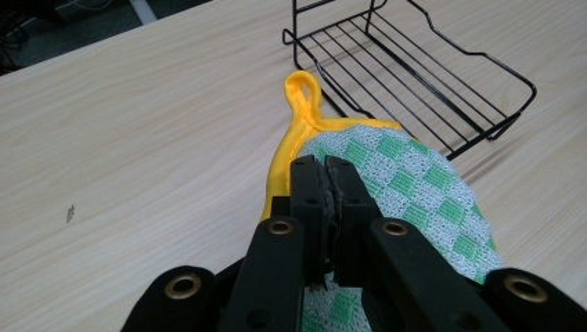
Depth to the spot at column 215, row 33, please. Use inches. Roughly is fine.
15 in
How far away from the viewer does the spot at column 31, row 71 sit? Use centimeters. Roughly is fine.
35 cm
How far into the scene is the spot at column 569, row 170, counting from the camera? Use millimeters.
274 mm
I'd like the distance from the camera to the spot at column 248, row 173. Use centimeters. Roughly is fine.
28 cm
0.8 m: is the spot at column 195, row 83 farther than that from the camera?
no
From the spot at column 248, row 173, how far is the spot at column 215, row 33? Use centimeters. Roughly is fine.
21 cm
